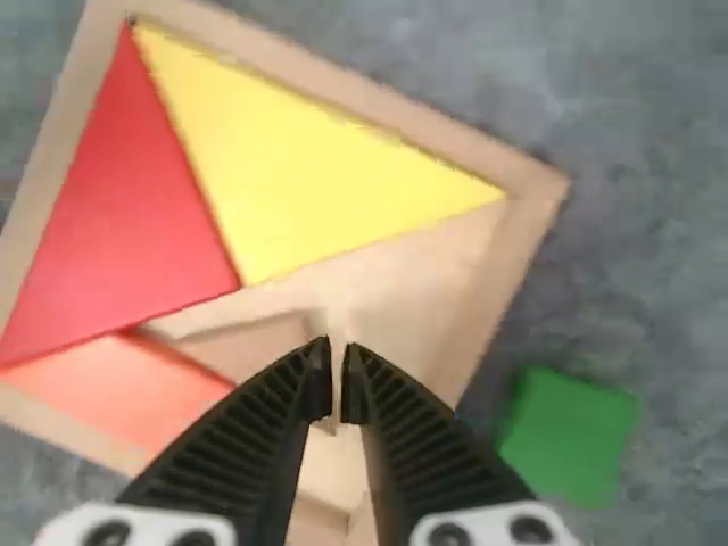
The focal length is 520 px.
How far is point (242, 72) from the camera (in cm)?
12.7
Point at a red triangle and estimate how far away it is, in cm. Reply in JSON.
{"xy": [126, 216], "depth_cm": 13.1}
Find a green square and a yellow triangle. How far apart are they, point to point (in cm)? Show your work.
Green square: at (565, 436), depth ~ 14.3 cm
Yellow triangle: at (308, 188), depth ~ 13.2 cm
Difference across the image ~ 9.7 cm
Depth difference = 14.3 - 13.2 = 1.1 cm
Straight-line distance = sqrt(difference across the image**2 + depth difference**2) = sqrt(9.7**2 + 1.1**2) = 9.8 cm
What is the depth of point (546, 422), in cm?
14.3
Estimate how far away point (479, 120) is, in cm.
13.8
